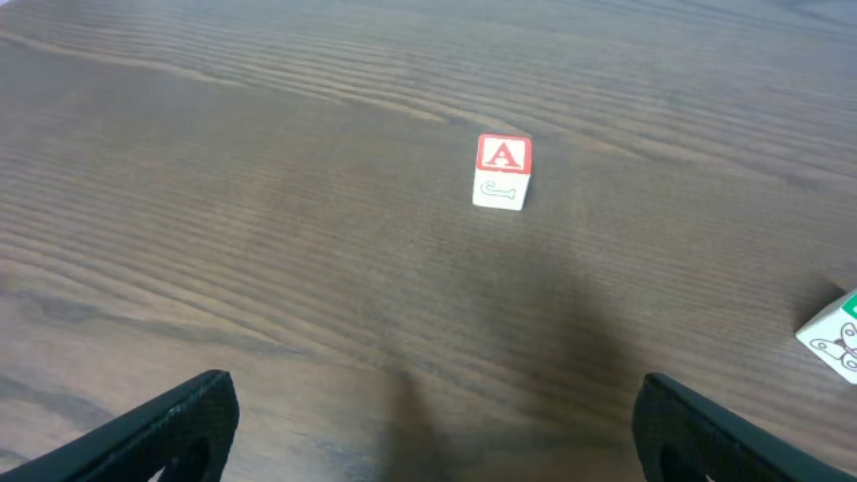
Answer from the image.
Along whichever side is longest, how long is the block at x=504, y=154? No need to be exact.
=> 42 mm
Could you tell me whether the block at x=504, y=154 would fit into a gap 49 mm wide?
=> yep
i need the depth for the block at x=504, y=154
No need to be exact.
=> 242 mm
